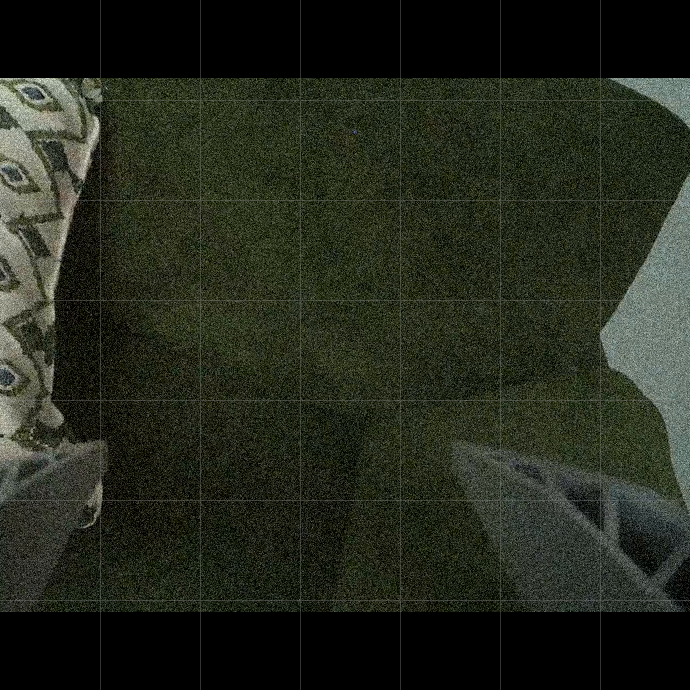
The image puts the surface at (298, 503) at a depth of 20.8 inches.
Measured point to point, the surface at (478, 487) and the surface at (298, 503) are 17.8 inches apart.
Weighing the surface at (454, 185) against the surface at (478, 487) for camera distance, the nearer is the surface at (478, 487).
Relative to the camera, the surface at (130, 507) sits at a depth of 18.0 inches.
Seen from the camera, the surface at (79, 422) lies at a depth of 19.4 inches.
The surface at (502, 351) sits 21.3 inches from the camera.
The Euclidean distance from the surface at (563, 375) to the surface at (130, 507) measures 16.5 inches.
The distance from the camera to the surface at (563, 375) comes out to 19.2 inches.
